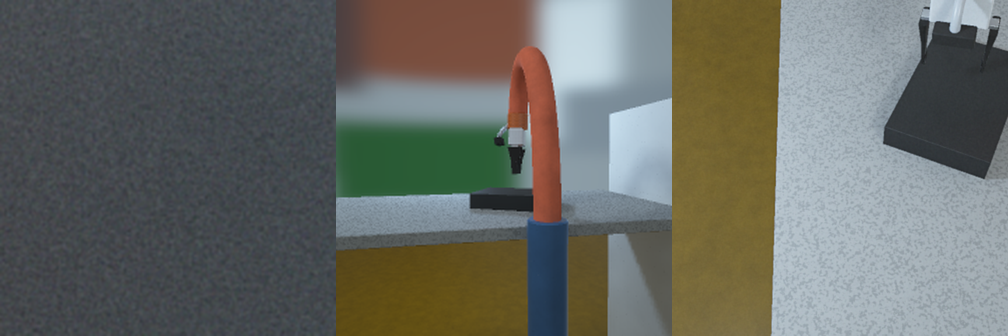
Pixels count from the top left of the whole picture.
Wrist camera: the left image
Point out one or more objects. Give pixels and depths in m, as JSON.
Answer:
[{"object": "box", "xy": [208, 62], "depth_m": 0.147}]

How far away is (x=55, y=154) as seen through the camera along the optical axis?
15.9cm

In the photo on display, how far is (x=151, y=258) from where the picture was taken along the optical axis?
6.39 inches

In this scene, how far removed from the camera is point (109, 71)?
151mm

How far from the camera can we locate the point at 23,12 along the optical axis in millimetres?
150
